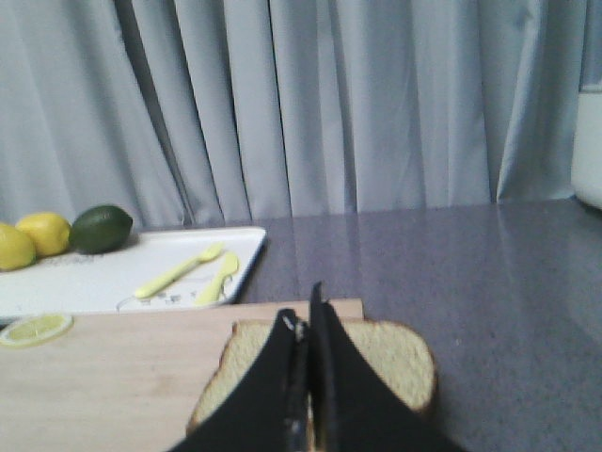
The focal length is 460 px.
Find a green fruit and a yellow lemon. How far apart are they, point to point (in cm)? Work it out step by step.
Green fruit: pixel (101, 230), depth ~ 65.5 cm
Yellow lemon: pixel (49, 230), depth ~ 66.4 cm
Offset in the image plane ~ 7.6 cm
Depth offset = 66.4 - 65.5 = 0.9 cm
Straight-line distance = sqrt(offset in the image plane**2 + depth offset**2) = sqrt(7.6**2 + 0.9**2) = 7.7 cm
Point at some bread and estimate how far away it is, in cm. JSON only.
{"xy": [400, 357], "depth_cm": 29.4}
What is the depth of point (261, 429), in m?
0.066
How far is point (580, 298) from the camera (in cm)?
41.9
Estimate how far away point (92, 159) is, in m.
0.802
